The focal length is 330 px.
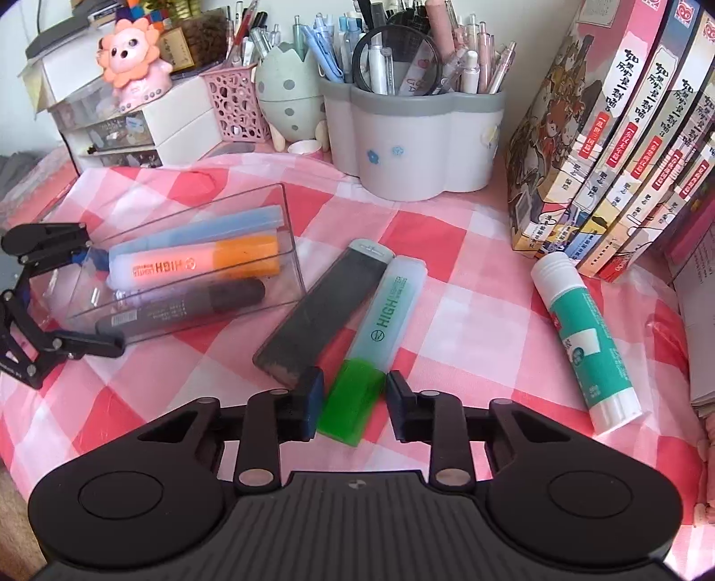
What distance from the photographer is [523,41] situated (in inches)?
8.39

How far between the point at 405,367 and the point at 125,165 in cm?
40.2

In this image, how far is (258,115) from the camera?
318 mm

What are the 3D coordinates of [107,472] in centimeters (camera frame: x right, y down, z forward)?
(-4.9, 3.4, 4.6)

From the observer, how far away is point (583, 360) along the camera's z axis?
5.83 inches

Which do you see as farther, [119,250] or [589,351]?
[119,250]

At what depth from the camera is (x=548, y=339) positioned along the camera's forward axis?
0.583 feet

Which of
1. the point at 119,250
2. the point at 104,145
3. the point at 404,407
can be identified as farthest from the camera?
the point at 104,145

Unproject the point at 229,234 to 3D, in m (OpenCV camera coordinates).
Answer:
(-0.087, -0.046, 0.215)

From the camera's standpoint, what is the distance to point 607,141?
13.2 centimetres

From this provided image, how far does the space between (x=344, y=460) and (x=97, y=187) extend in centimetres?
39.6

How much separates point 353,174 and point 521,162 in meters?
0.150

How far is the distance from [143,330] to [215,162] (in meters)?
0.192

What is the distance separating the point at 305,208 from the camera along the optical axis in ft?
0.857

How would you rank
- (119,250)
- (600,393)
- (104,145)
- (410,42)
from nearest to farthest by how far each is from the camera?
(600,393) < (410,42) < (119,250) < (104,145)

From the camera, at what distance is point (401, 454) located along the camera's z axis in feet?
0.482

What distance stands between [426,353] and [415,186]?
0.434ft

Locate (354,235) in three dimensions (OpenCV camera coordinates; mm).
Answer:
(-1, -48, 239)

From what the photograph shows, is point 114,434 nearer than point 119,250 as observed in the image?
Yes

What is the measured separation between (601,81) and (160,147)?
38.4 cm

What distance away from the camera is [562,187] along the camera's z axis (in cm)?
16.8

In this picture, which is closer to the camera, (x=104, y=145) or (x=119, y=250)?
(x=119, y=250)

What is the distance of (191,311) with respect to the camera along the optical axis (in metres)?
0.189
